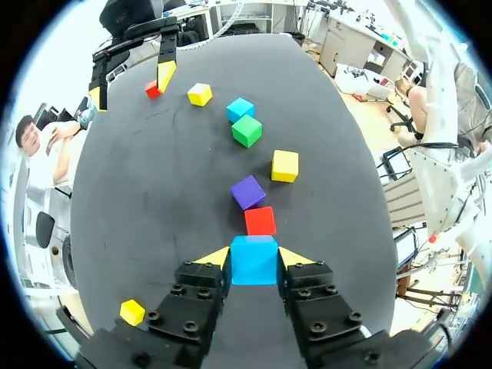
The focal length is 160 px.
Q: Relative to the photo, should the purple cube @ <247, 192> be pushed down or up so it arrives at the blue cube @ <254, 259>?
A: down
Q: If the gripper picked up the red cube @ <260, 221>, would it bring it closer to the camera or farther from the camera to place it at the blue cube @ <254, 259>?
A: closer
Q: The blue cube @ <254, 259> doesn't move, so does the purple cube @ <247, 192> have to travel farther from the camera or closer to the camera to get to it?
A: closer
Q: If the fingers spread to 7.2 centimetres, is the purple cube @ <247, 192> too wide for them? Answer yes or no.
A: No.
